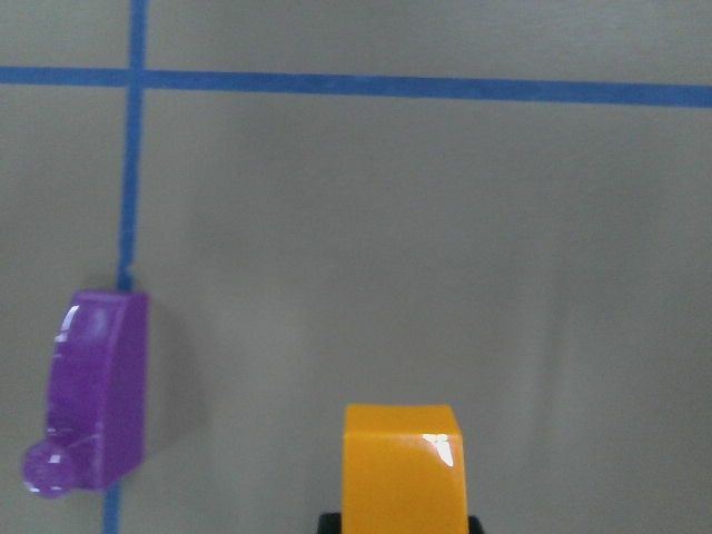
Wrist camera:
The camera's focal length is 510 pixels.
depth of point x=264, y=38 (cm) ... 26.7
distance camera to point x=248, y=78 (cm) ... 26.9
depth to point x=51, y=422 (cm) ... 24.9
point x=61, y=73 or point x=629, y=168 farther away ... point x=61, y=73
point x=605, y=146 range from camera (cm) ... 24.1
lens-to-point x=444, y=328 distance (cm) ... 25.4
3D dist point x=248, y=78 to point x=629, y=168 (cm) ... 19.3
